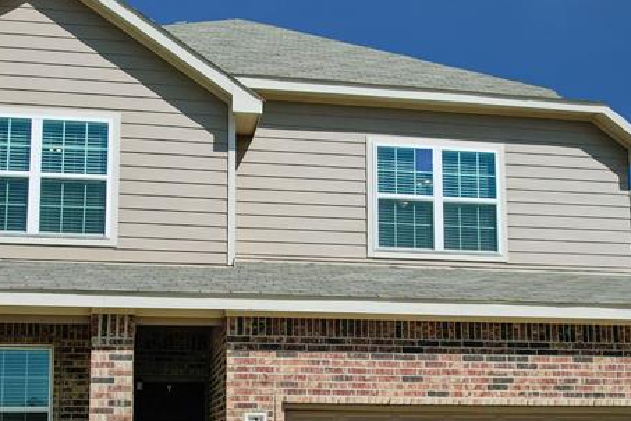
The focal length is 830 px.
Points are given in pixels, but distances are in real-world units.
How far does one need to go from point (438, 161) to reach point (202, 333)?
4070 millimetres

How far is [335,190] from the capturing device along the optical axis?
453 inches

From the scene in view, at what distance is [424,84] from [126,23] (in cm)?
437

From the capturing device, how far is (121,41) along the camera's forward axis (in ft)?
36.2

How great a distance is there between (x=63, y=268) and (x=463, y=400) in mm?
4861

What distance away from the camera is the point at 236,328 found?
8.85 m

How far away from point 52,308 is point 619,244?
794 cm

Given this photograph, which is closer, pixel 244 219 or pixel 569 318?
pixel 569 318

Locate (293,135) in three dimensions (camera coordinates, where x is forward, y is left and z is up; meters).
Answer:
(11.64, 0.31, 1.00)

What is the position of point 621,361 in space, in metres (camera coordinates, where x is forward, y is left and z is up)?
(9.56, -3.55, -1.75)

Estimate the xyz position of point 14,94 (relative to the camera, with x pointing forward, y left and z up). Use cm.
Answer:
(1066, 379, 144)

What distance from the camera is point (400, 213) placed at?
37.9 ft

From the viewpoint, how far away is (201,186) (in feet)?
35.2

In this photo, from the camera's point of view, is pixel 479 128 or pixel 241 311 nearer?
pixel 241 311

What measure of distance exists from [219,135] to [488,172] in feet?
12.6

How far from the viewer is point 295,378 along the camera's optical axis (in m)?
8.86

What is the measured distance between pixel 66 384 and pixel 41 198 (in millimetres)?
2306

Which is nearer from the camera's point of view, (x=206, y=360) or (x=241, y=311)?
(x=241, y=311)

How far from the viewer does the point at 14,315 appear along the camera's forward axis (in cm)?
927

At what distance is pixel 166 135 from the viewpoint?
35.5 feet

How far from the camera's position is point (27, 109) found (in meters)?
10.6
